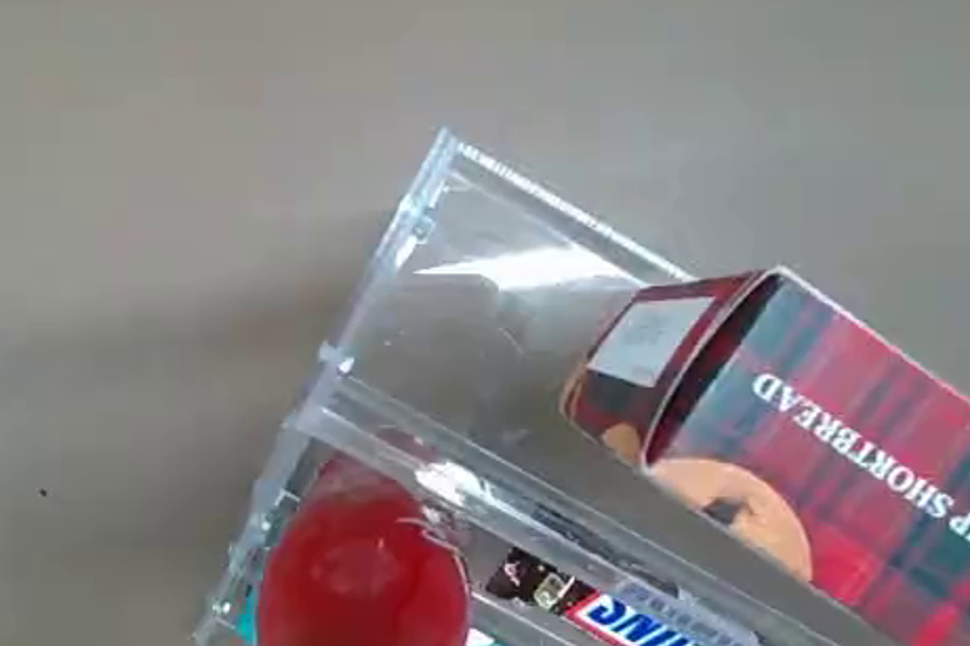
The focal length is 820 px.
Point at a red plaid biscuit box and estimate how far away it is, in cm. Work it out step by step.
Position in the image: (764, 407)
Opposite edges: (806, 582), (942, 382)
Span in the image = sqrt((942 - 806)^2 + (582 - 382)^2) = 242 px
True span ≈ 4.0 cm
Depth = focal length * true span / span in the image = 820 * 4.0 / 242 = 13.6 cm
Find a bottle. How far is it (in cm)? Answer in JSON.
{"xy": [362, 600], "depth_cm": 16.1}
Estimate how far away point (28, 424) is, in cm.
37.7
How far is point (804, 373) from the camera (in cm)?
13.4
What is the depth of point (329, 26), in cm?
34.7
